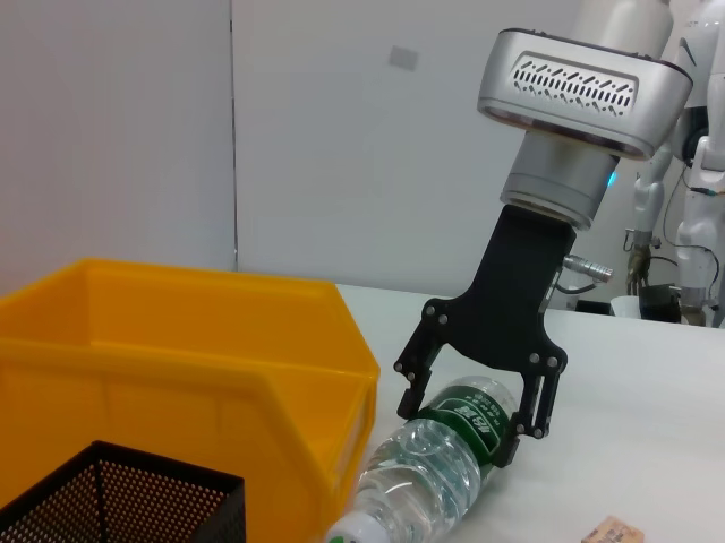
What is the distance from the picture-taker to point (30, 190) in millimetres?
495

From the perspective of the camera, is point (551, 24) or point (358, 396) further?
point (551, 24)

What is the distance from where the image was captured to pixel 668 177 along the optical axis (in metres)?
2.233

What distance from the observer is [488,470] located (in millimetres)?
392

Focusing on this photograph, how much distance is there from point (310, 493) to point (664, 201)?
85.48 inches

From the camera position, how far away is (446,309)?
394 mm

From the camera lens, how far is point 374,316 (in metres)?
0.728

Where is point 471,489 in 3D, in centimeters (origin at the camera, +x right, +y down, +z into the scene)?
(6.3, 11.5, 37.3)

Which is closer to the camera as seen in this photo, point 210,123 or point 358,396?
point 358,396

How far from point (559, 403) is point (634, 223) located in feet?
6.397

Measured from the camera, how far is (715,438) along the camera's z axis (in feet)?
1.688

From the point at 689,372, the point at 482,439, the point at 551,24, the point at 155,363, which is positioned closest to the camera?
the point at 155,363

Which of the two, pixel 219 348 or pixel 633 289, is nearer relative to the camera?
pixel 219 348

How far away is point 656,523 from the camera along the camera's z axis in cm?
42.0

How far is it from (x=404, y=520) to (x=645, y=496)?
0.650ft

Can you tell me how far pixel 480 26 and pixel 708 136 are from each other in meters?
1.261

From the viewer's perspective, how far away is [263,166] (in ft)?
2.646

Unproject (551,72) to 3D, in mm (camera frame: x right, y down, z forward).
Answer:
(92, -95, 325)

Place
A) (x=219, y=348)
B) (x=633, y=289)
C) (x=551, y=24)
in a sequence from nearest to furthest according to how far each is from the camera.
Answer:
(x=219, y=348) < (x=551, y=24) < (x=633, y=289)

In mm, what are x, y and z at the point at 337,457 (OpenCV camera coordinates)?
(-10, 99, 376)

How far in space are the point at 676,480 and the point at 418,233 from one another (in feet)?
1.327

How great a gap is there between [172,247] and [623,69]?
49.2cm

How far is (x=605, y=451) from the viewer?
0.494 metres
